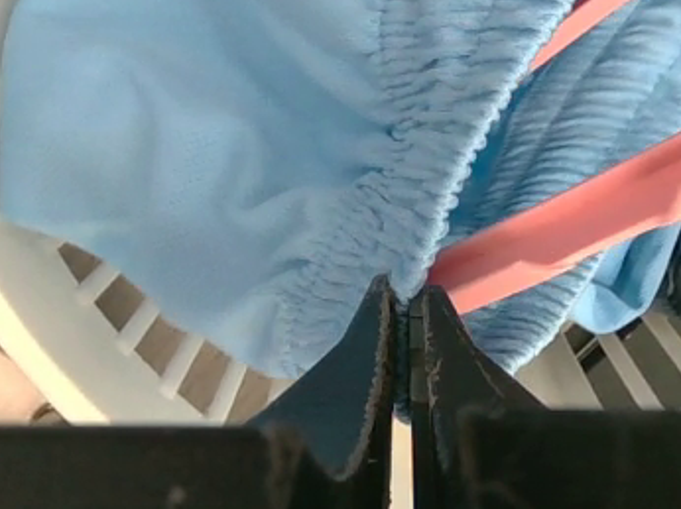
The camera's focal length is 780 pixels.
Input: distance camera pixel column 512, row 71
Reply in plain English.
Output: Somewhere near 0.16m.
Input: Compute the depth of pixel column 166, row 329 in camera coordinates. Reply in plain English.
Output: Depth: 0.31m.
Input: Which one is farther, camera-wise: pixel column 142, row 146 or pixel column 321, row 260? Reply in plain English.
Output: Pixel column 142, row 146 sits farther back.
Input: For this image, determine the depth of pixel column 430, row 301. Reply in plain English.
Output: 0.13m.
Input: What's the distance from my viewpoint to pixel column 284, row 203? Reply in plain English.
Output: I'd say 0.21m.
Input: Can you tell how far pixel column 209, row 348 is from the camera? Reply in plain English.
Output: It's 0.32m away.
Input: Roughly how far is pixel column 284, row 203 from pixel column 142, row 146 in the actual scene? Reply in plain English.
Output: Around 0.05m, point to point.
